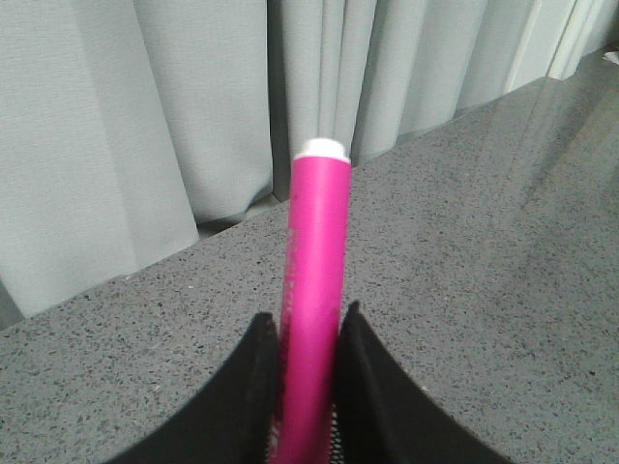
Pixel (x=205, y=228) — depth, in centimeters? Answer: Roughly 40.0 centimeters from the viewpoint.
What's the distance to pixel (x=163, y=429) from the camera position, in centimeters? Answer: Roughly 6.7 centimeters from the viewpoint.
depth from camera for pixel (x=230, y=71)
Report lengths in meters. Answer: I'd estimate 0.348 meters.
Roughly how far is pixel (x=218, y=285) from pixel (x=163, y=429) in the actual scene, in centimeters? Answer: It's about 27.0 centimeters.
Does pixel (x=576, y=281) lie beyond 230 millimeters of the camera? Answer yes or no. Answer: yes
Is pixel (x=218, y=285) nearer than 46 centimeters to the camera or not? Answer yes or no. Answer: yes
